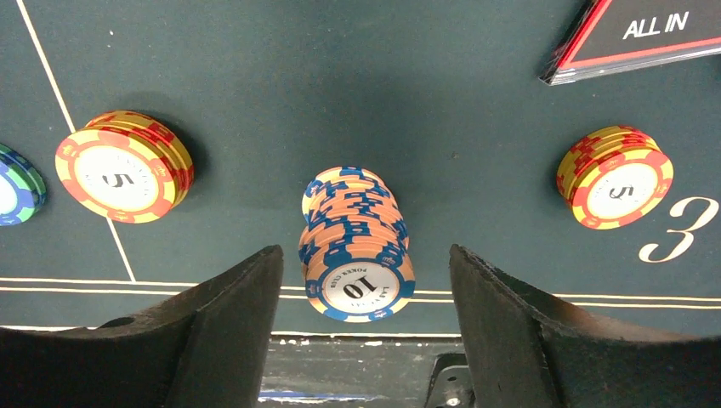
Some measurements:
The camera sees the spot at (576, 143) at a depth of 15.5 cm.
Between the spot at (142, 67) and the spot at (220, 353), the one that comes first in depth is the spot at (220, 353).
The camera sees the spot at (58, 53) at a depth of 12.5 cm.
From the camera's viewpoint, the farther of the spot at (469, 278) and the spot at (465, 118) is the spot at (465, 118).
